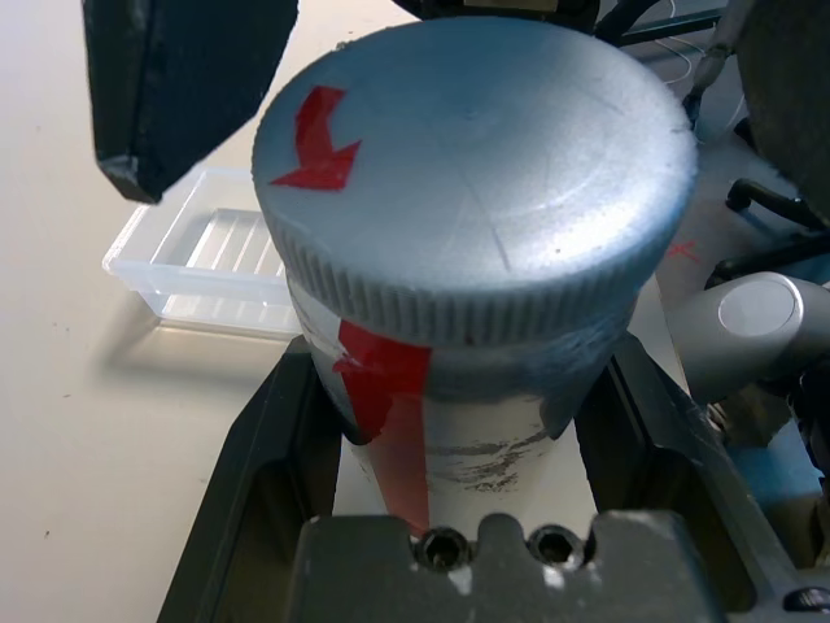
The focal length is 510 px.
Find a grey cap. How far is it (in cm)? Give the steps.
Pixel: (516, 178)
Opposite edges: (254, 181), (693, 181)
Size in pixels = 693 - 254 = 439 px
Actual size ≈ 5.3 cm
Depth = focal length * actual size / size in pixels = 510 * 5.3 / 439 = 6.2 cm
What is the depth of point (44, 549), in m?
0.200
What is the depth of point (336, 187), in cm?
6.1
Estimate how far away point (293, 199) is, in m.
0.061
